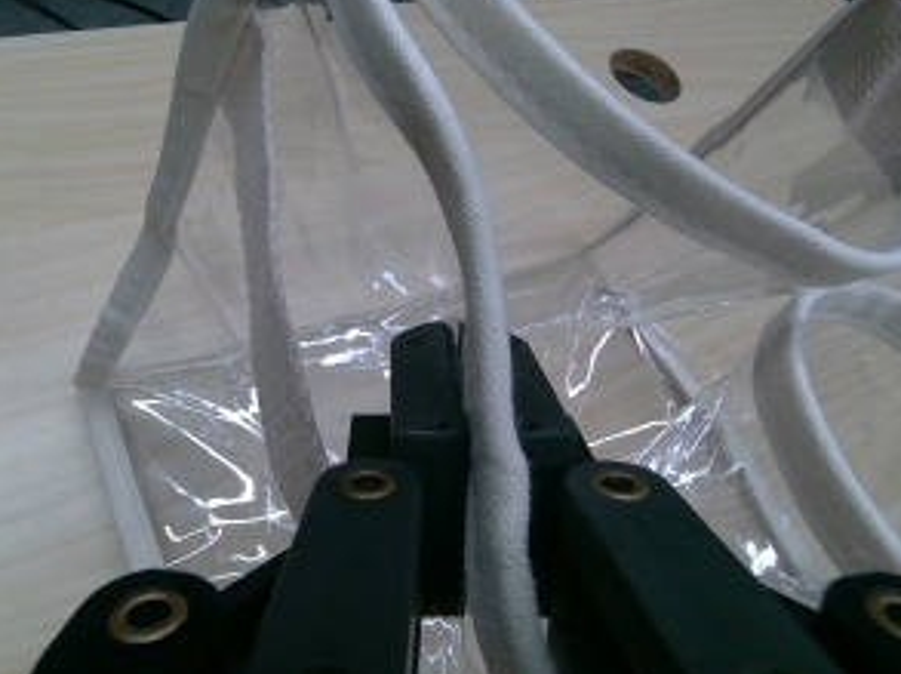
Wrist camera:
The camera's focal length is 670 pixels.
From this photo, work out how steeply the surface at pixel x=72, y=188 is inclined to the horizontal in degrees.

Around 0 degrees

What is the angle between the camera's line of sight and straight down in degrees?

Around 34 degrees

